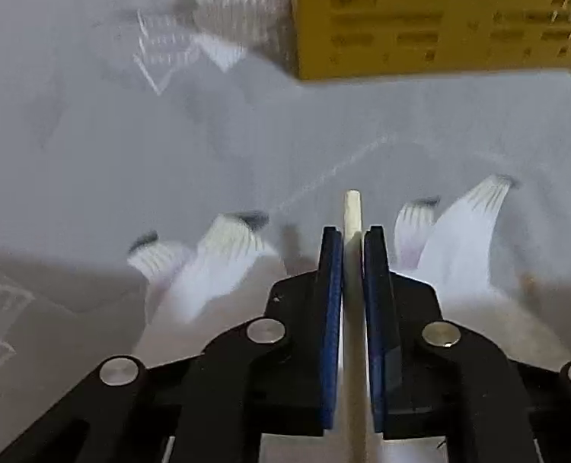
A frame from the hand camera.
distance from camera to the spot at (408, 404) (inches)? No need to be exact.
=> Roughly 3 inches.
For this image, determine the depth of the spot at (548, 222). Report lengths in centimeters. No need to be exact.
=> Estimated at 16 centimeters.
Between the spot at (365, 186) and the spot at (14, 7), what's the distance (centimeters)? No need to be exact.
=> roughly 27 centimeters
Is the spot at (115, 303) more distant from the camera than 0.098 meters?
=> yep
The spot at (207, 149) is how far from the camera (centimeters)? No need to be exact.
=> 19 centimeters or so.
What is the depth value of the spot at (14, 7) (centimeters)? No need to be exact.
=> The spot at (14, 7) sits about 26 centimeters away.
